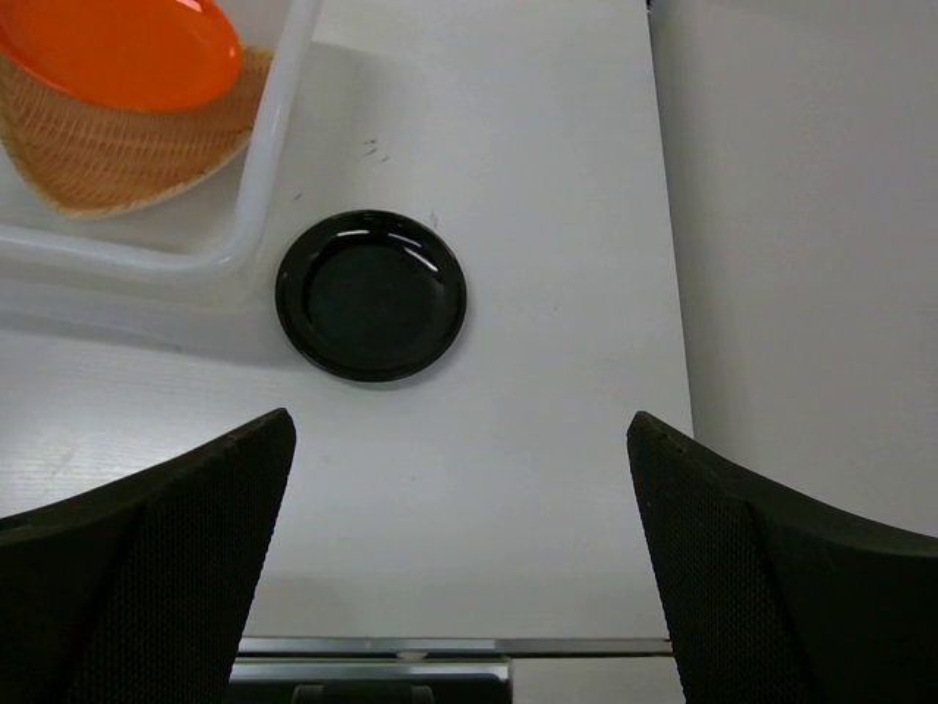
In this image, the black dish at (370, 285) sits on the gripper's left.
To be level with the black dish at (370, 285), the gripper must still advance two hundred fifty-five millimetres.
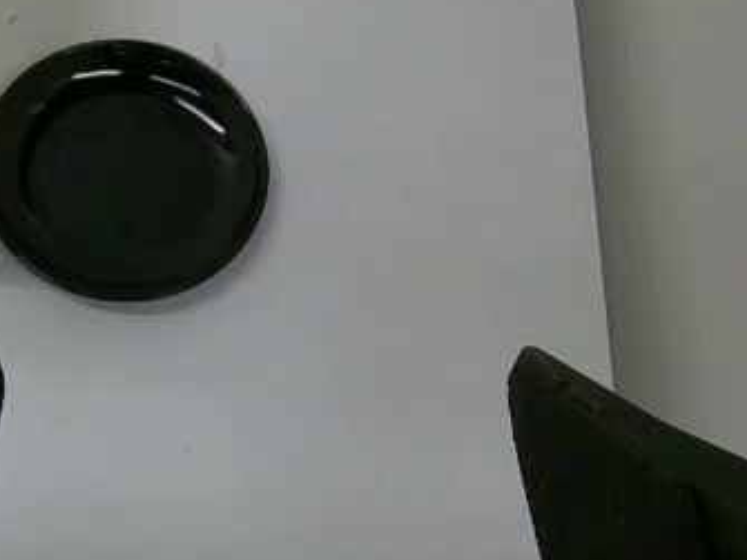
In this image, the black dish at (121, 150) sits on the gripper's left.
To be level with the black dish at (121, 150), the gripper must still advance two hundred fifty-six millimetres.
